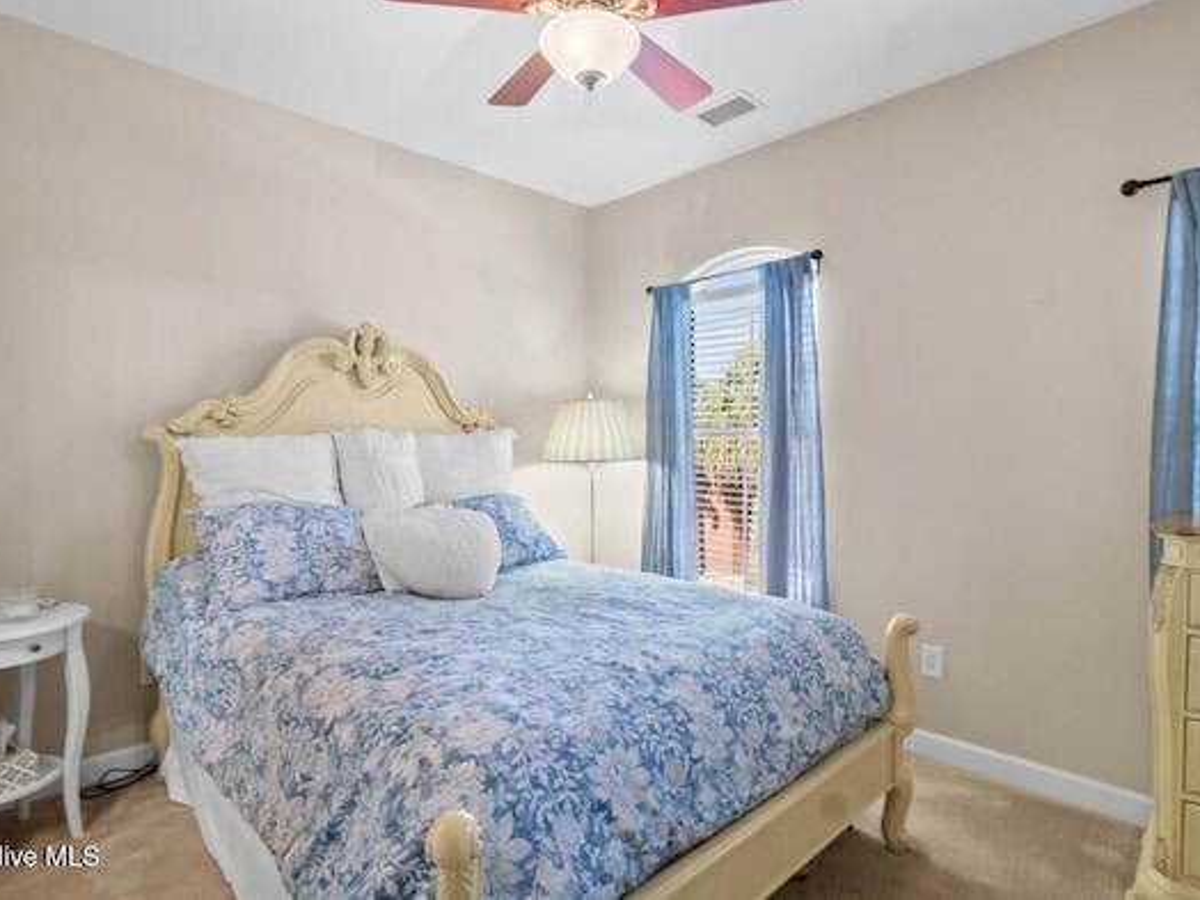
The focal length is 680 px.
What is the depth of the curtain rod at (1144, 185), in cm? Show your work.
Edges: (1119, 190), (1172, 176)
True size ~ 17.9 cm
Size in the image = sqrt((1172 - 1119)**2 + (190 - 176)**2) = 55 px
Distance = focal length * true size / size in the image = 680 * 17.9 / 55 = 221.3 cm
